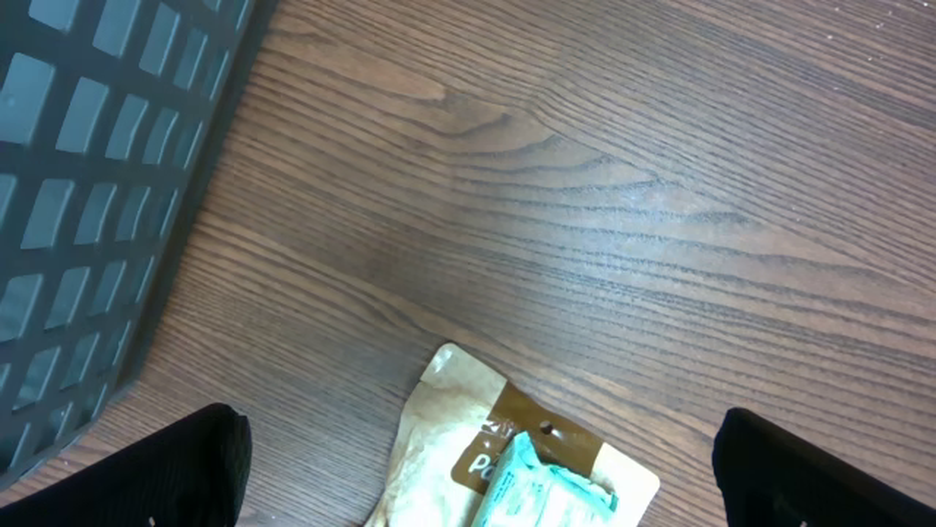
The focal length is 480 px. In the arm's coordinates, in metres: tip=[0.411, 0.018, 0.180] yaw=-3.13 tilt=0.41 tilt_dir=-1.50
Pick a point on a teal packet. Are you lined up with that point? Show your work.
Teal packet: at (541, 496)
Spot straight below the gripper: (478, 308)
Error right in the image ≈ 0.035 m
Error up in the image ≈ -0.094 m
Image right, in the arm's axes = (cos(yaw), sin(yaw)) = (cos(-3.13), sin(-3.13)) = (-1.000, -0.012)
Image up, in the arm's axes = (-sin(yaw), cos(yaw)) = (0.012, -1.000)
Move = error right × image right + error up × image up = 0.035 × (-1.000, -0.012) + (-0.094) × (0.012, -1.000) = (-0.036, 0.094) m
New position = tip + move = (0.411, 0.018) + (-0.036, 0.094) = (0.375, 0.112) m
Distance to move = √((-0.036)² + 0.094²) = 0.101 m
Lined up (within 0.02 m)? 0.101 ≥ 0.02, so no
